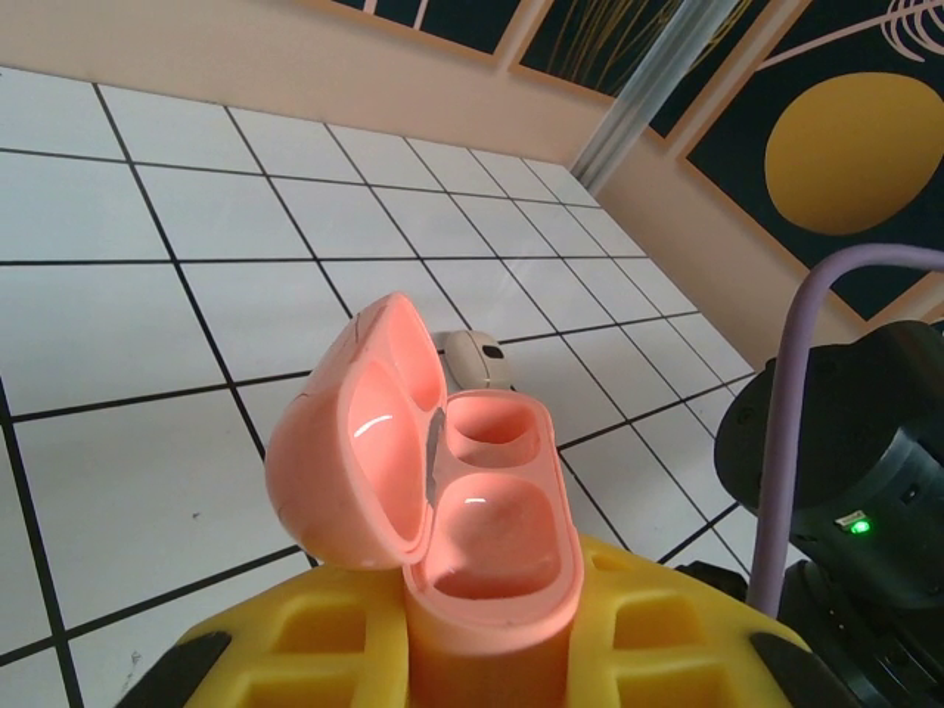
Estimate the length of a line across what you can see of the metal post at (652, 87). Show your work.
Actual size ≈ 5.9 cm
Edge pixels: (633, 74), (668, 99)
Size in pixels = sqrt((668 - 633)^2 + (99 - 74)^2) = 43 px
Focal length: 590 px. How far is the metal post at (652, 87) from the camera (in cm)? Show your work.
Depth = focal length * actual size / size in pixels = 590 * 5.9 / 43 = 81.0 cm
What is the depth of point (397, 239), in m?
0.503
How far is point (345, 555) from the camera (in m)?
0.064
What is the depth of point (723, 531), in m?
0.452
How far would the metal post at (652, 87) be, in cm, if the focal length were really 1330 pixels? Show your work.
Depth = focal length * actual size / size in pixels = 1330 * 5.9 / 43 = 182.5 cm
